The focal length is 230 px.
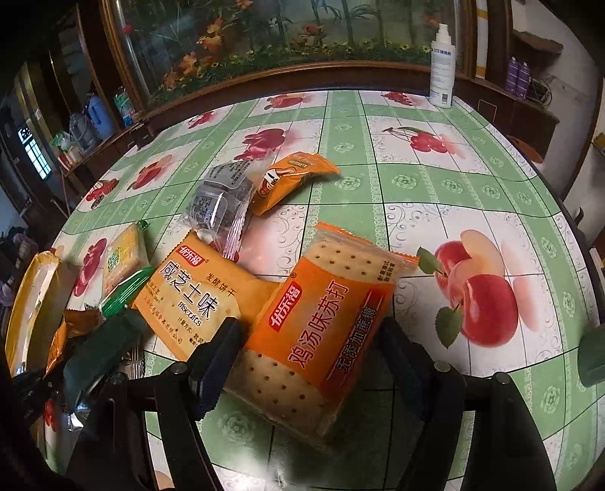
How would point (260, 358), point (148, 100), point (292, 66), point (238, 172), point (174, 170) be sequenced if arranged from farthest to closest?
point (148, 100), point (292, 66), point (174, 170), point (238, 172), point (260, 358)

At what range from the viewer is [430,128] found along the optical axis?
0.251 metres

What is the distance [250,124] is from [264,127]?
39mm

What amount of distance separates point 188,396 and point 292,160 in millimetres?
200

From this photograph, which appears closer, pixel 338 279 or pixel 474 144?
pixel 338 279

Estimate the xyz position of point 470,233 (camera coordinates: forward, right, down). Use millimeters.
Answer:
(149, 126, -21)

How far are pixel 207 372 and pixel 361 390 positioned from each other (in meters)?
0.076

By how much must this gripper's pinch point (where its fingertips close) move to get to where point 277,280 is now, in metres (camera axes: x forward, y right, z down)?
(0.021, -0.021, -0.023)

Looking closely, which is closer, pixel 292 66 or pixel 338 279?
pixel 338 279

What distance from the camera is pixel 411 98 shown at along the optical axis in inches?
13.24

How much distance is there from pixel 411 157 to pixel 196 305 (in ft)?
0.776

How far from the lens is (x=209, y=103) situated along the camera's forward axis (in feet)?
3.024

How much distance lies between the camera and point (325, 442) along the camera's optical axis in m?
0.090

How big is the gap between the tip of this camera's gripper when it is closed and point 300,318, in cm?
2.1

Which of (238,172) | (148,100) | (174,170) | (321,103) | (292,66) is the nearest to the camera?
(238,172)

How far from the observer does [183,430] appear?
43mm

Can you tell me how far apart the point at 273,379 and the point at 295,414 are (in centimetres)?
1.9

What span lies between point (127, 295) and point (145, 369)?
0.055 m

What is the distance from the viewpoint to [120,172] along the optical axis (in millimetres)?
354

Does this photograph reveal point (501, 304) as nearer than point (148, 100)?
Yes

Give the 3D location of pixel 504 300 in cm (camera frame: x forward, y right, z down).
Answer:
(11.4, 13.3, 2.7)

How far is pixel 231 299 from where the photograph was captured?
0.121 meters

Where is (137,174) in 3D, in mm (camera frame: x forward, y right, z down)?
(314, -306, -154)

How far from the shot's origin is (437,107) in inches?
12.14

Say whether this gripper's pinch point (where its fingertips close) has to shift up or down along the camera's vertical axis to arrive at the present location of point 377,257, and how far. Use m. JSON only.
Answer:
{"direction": "up", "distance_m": 0.038}

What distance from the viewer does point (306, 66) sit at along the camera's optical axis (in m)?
0.776

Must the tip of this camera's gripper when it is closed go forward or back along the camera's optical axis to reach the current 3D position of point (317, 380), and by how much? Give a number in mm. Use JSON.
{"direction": "back", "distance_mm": 35}
